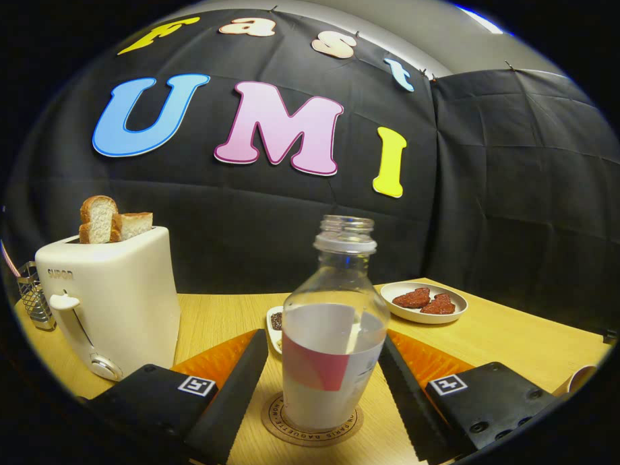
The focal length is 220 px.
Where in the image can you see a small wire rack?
[34,296]

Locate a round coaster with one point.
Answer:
(312, 438)

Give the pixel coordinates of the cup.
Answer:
(579, 379)

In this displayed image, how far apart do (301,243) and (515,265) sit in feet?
2.87

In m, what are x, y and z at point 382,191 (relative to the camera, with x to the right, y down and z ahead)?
(0.249, -0.165, 0.728)

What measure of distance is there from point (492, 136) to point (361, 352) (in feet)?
3.96

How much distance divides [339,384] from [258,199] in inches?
19.25

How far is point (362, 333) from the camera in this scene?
8.9cm

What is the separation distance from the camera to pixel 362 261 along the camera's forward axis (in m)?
0.10

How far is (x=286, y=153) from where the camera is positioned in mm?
542

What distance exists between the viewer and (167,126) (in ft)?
1.26

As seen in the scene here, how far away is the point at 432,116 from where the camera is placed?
2.982 ft

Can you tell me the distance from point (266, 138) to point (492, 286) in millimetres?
1052

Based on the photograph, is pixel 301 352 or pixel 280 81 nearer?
pixel 301 352

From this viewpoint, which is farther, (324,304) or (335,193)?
(335,193)

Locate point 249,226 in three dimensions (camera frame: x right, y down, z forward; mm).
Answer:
(-146, -18, 514)

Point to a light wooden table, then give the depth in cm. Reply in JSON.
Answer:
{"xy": [495, 344], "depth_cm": 21.0}

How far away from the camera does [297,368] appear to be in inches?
3.67

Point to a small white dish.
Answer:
[275,327]

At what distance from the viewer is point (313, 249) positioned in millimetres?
607

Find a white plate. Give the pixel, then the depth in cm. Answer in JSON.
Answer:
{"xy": [424, 303], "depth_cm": 39.0}

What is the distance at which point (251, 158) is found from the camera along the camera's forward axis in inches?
19.69
